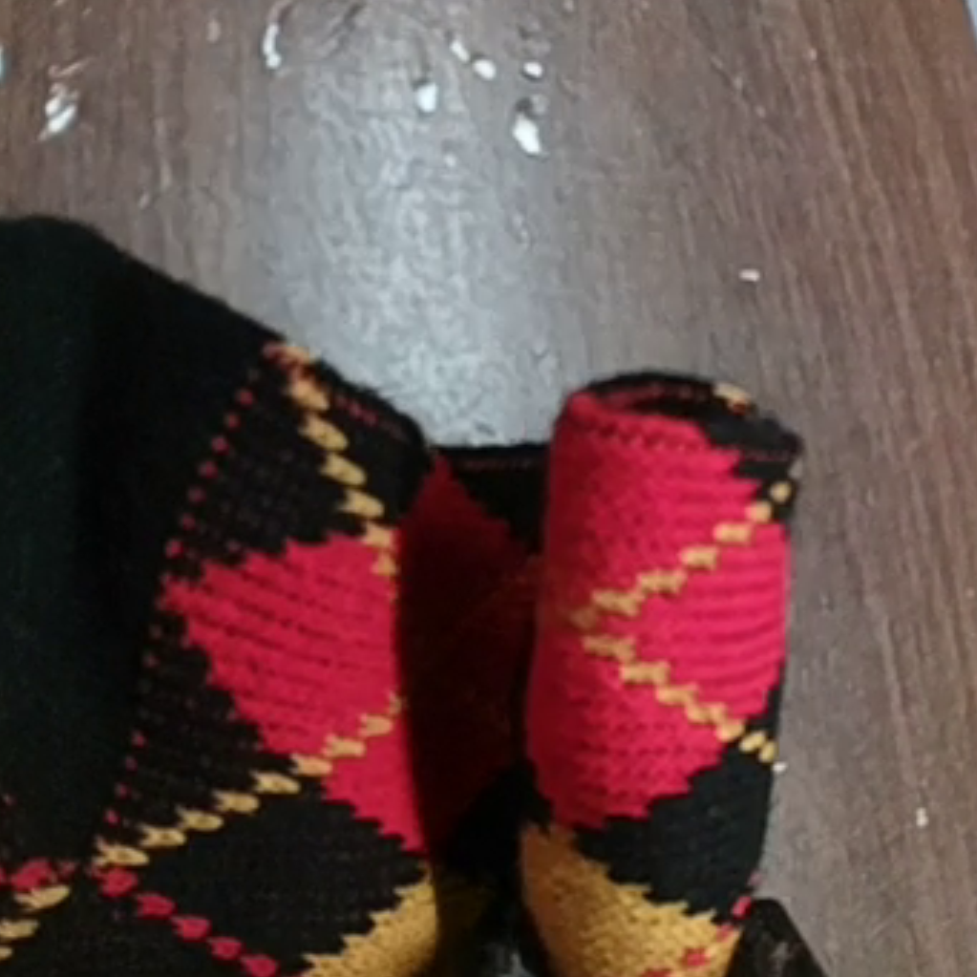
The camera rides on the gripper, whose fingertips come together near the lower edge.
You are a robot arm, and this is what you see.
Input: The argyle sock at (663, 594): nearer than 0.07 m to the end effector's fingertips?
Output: yes
